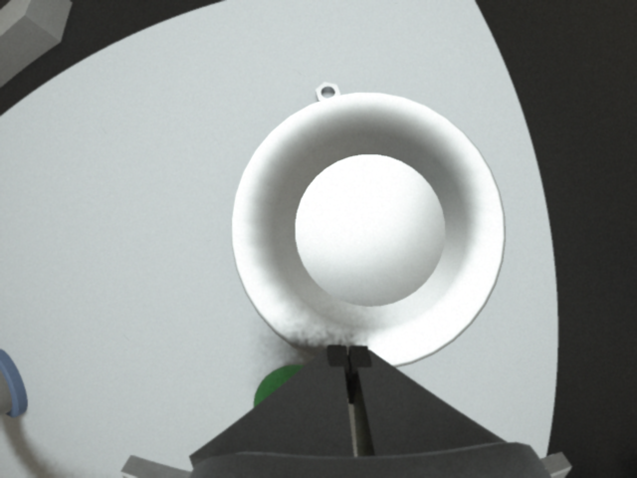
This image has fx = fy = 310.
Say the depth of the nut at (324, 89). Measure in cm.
Roughly 21.2 centimetres from the viewpoint.
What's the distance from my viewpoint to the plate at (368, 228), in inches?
Roughly 8.2 inches from the viewpoint.
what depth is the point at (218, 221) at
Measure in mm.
The depth is 219 millimetres.
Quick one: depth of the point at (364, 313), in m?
Depth: 0.206 metres.
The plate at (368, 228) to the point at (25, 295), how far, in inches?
My estimate is 14.1 inches.
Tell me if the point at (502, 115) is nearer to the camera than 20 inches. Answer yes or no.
yes
